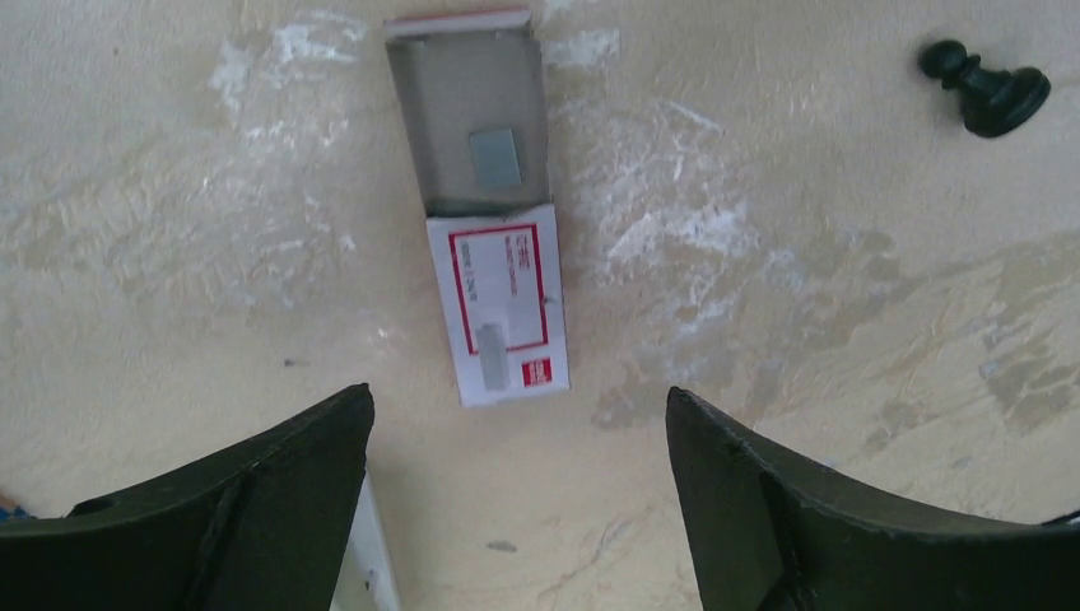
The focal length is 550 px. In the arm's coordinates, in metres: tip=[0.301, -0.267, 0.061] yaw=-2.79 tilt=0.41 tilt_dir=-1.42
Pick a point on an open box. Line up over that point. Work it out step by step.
Open box: at (503, 306)
Where the gripper would land: (513, 338)
Offset right in the image ≈ -0.003 m
Offset up in the image ≈ 0.012 m
Image right, in the arm's axes = (cos(yaw), sin(yaw)) = (cos(-2.79), sin(-2.79)) = (-0.939, -0.344)
Image up, in the arm's axes = (-sin(yaw), cos(yaw)) = (0.344, -0.939)
Move = offset right · image right + offset up · image up = -0.003 · (-0.939, -0.344) + 0.012 · (0.344, -0.939) = (0.007, -0.010) m
New position = tip + move = (0.301, -0.267) + (0.007, -0.010) = (0.308, -0.277) m
Length of the move = √(0.007² + (-0.010)²) = 0.012 m
Lined up already (within 0.02 m)? 0.012 < 0.02, so yes
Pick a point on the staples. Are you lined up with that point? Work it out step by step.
Staples: at (494, 159)
Where the gripper would land: (513, 338)
Offset right in the image ≈ -0.005 m
Offset up in the image ≈ 0.057 m
Image right, in the arm's axes = (cos(yaw), sin(yaw)) = (cos(-2.79), sin(-2.79)) = (-0.939, -0.344)
Image up, in the arm's axes = (-sin(yaw), cos(yaw)) = (0.344, -0.939)
Move = offset right · image right + offset up · image up = -0.005 · (-0.939, -0.344) + 0.057 · (0.344, -0.939) = (0.024, -0.052) m
New position = tip + move = (0.301, -0.267) + (0.024, -0.052) = (0.325, -0.319) m
Length of the move = √(0.024² + (-0.052)²) = 0.057 m
Lined up (within 0.02 m)? 0.057 ≥ 0.02, so no
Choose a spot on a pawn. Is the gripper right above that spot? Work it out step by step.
Pawn: at (987, 87)
Where the gripper would land: (513, 338)
Offset right in the image ≈ 0.139 m
Offset up in the image ≈ 0.079 m
Image right, in the arm's axes = (cos(yaw), sin(yaw)) = (cos(-2.79), sin(-2.79)) = (-0.939, -0.344)
Image up, in the arm's axes = (-sin(yaw), cos(yaw)) = (0.344, -0.939)
Move = offset right · image right + offset up · image up = 0.139 · (-0.939, -0.344) + 0.079 · (0.344, -0.939) = (-0.103, -0.122) m
New position = tip + move = (0.301, -0.267) + (-0.103, -0.122) = (0.198, -0.389) m
Length of the move = √((-0.103)² + (-0.122)²) = 0.160 m
Lined up (within 0.02 m)? 0.160 ≥ 0.02, so no
